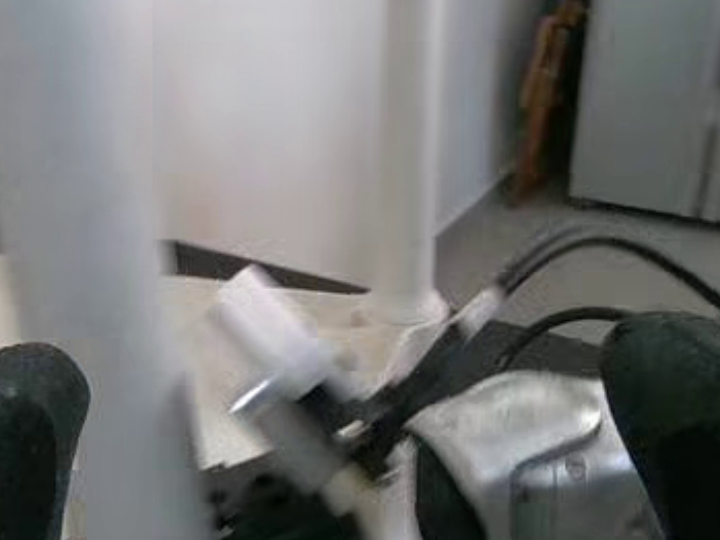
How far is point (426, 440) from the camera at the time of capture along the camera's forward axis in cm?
25.7

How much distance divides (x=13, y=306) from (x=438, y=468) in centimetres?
13.1

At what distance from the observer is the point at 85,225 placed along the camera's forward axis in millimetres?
182

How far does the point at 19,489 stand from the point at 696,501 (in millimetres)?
65

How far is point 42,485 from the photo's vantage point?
82mm

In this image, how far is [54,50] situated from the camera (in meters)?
0.169

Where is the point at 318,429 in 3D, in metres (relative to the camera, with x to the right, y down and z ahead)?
(-0.011, 0.042, 0.221)

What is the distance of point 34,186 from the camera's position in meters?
0.177

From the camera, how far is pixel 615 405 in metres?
0.101

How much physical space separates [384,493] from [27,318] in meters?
0.105

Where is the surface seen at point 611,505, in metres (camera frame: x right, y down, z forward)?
(0.078, 0.074, 0.268)

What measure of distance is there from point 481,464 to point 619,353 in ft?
0.528

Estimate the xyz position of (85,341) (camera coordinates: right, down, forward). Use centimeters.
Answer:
(-6.3, 1.6, 18.9)

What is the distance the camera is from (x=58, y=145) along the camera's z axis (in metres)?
0.175

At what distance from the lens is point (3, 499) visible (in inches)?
2.90

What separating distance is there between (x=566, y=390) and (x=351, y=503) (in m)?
0.088

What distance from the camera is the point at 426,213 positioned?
479 millimetres
